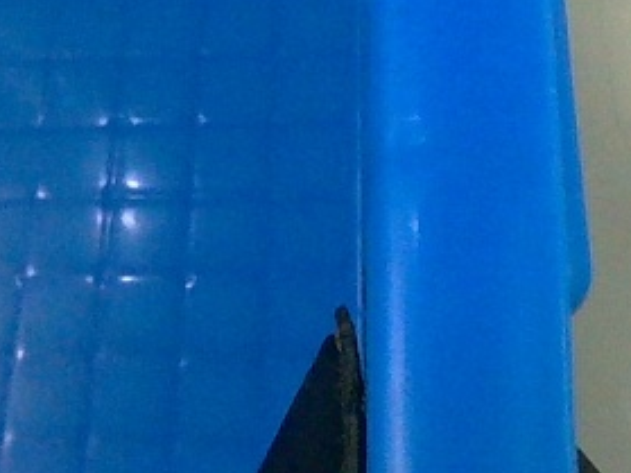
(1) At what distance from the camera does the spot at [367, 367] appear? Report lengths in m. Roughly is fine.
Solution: ~0.07 metres.
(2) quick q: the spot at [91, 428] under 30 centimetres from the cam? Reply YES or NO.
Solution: YES.
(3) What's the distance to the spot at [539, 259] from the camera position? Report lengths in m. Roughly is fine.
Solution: ~0.07 metres.
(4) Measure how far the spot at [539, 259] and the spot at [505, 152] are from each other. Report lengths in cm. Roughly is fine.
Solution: ~1 centimetre.
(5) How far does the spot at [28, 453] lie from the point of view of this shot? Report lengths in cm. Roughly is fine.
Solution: ~23 centimetres.
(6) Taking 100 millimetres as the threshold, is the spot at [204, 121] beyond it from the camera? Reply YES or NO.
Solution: YES.
